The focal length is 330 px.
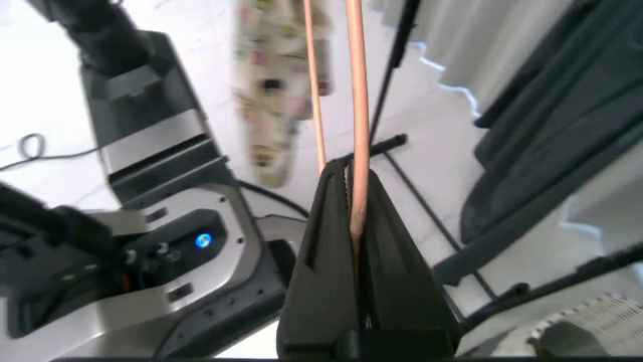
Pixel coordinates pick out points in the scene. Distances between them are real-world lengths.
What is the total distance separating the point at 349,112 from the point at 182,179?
1131 millimetres

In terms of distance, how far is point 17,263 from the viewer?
0.246 metres

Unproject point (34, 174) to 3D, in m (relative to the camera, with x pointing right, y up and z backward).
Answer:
(-1.070, 0.028, -1.199)

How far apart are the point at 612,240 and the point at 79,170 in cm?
197.8

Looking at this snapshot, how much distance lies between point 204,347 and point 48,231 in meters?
0.193

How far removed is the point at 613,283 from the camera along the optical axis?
3.679 feet

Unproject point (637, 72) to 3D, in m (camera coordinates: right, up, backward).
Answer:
(0.383, 0.131, -0.385)

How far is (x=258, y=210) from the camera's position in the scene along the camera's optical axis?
1205mm

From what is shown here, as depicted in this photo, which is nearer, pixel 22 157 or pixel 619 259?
pixel 619 259

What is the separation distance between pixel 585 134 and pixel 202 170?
52.2 cm

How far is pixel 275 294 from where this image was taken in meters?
0.363

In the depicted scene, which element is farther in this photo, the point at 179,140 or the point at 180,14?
the point at 180,14

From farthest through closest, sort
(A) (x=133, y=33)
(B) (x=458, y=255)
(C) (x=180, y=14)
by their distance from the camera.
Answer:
(C) (x=180, y=14), (B) (x=458, y=255), (A) (x=133, y=33)

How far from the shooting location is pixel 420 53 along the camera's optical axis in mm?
1728

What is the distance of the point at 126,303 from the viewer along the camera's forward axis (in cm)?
32.1

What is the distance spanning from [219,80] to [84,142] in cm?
61.8

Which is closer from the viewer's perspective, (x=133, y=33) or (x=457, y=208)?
(x=133, y=33)

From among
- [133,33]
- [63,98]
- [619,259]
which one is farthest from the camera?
[63,98]

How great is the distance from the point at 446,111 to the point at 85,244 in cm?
153.2

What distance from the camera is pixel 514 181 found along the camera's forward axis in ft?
1.874

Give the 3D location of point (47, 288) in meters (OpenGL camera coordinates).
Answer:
(-0.243, -0.095, -0.286)

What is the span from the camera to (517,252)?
118.1cm

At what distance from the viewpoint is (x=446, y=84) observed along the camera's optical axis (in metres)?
1.607
